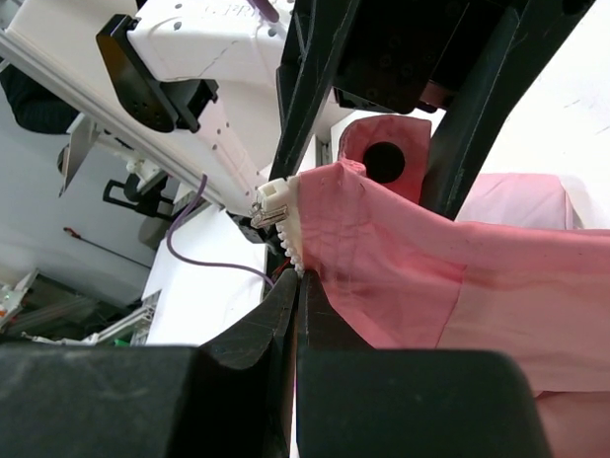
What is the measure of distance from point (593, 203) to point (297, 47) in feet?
1.27

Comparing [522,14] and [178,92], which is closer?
[522,14]

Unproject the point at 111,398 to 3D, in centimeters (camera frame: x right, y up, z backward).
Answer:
(-1.6, -1.4, -3.3)

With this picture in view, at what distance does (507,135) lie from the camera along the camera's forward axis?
0.52 metres

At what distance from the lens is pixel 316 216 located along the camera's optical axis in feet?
0.39

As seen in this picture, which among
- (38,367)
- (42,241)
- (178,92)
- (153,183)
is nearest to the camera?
(38,367)

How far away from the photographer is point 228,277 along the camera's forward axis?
0.81 m

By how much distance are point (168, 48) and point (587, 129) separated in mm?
464

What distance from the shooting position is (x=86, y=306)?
2820 mm

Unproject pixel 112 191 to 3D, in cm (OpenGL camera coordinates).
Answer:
(-99.5, 19.1, -201.6)

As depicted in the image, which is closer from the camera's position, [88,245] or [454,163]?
[454,163]

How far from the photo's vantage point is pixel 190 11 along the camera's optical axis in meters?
0.31

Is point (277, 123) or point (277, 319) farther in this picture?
point (277, 123)

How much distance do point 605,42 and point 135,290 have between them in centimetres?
313.2

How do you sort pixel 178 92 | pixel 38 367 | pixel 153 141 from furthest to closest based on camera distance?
1. pixel 153 141
2. pixel 178 92
3. pixel 38 367

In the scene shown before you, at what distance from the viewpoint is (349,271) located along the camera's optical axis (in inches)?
5.13

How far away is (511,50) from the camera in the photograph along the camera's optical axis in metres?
0.11

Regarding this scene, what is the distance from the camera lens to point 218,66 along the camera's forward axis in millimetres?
327

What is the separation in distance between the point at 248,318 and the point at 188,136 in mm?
391

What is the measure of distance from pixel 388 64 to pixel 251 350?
133 mm

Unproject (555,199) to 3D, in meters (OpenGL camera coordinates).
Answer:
(0.260, 0.030, -0.392)

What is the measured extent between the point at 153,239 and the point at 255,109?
209.6cm

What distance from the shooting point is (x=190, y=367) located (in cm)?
3.5
